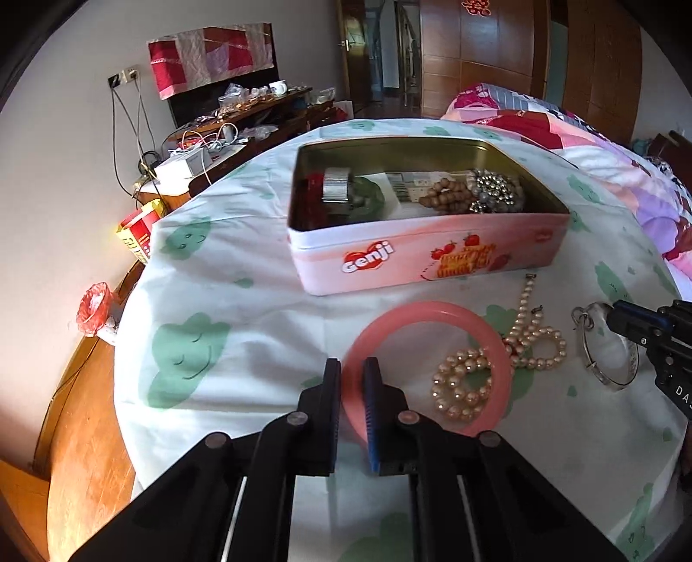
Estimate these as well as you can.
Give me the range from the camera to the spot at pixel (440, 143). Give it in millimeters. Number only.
226
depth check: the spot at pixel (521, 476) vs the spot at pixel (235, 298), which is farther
spot at pixel (235, 298)
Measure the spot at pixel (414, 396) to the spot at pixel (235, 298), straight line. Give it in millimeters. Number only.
114
